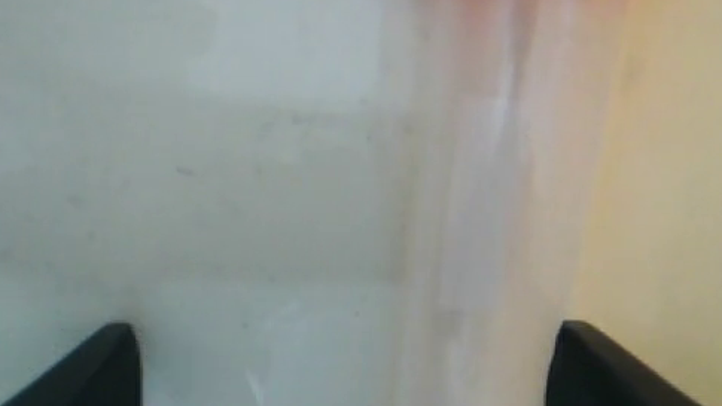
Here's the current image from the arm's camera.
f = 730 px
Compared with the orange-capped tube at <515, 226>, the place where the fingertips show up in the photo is lower.
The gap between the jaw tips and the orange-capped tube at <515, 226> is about 4.2 centimeters.
